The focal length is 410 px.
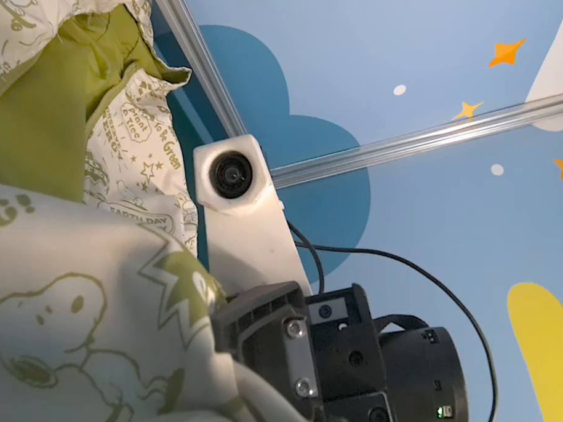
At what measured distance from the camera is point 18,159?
10.19 inches

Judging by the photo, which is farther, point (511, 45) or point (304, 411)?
point (511, 45)

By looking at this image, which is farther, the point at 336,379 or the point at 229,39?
the point at 229,39

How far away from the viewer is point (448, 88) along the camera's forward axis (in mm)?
797

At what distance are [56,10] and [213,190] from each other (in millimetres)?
225

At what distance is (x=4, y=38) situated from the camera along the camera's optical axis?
26.6cm

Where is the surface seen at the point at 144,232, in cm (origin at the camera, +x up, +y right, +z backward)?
(-0.6, -3.9, -11.6)

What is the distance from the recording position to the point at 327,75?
740mm

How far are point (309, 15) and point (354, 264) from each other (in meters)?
0.457

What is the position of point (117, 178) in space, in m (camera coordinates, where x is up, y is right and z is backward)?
(0.033, -0.181, -0.452)

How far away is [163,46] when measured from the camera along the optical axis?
0.626 metres

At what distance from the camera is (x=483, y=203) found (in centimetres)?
83.4

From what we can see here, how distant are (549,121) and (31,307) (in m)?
1.001

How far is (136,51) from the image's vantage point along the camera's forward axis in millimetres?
503

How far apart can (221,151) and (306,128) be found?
0.675m

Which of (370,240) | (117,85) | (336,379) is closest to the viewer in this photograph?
(336,379)

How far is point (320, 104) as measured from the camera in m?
0.799

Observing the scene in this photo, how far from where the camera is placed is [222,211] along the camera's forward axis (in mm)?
195

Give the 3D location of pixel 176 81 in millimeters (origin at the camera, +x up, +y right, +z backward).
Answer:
(173, -152, -586)

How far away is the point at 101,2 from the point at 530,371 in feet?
2.653

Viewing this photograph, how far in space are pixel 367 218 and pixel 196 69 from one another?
46.2cm

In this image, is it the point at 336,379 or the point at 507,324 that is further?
the point at 507,324

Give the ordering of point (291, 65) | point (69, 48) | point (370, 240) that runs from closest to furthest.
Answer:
point (69, 48) → point (291, 65) → point (370, 240)
